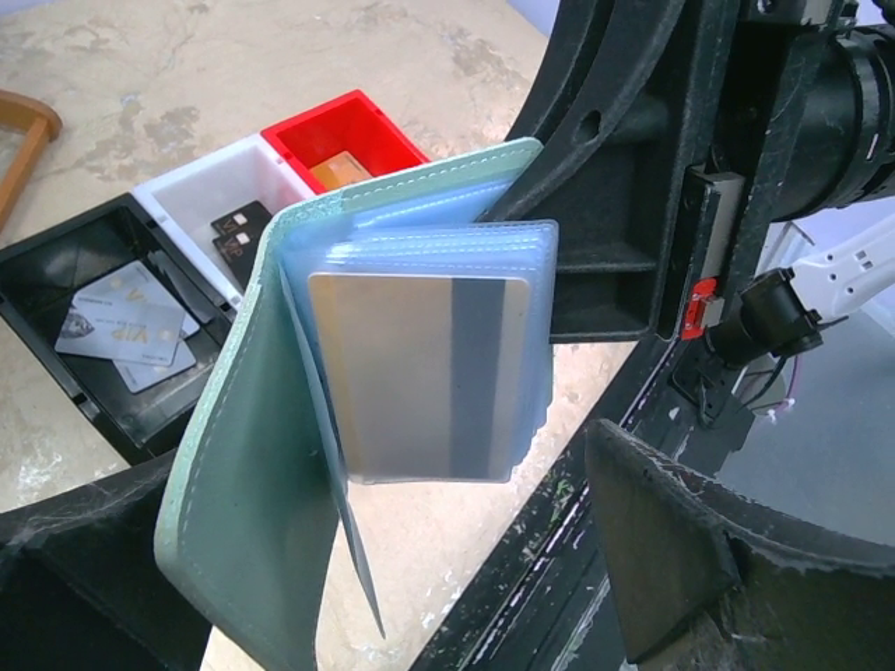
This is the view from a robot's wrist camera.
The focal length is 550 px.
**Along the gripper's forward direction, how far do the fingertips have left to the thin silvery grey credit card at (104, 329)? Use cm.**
22.7 cm or so.

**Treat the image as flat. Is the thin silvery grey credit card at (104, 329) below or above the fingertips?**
In the image, the thin silvery grey credit card at (104, 329) is above the fingertips.

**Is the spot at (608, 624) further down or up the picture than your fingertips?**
In the picture, the spot at (608, 624) appears further down.

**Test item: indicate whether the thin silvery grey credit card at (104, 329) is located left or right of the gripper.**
Looks like left.

